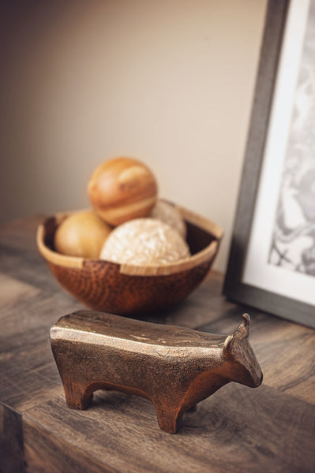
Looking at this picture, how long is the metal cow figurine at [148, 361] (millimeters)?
200 mm.
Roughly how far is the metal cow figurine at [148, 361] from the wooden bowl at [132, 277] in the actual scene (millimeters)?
169 mm.
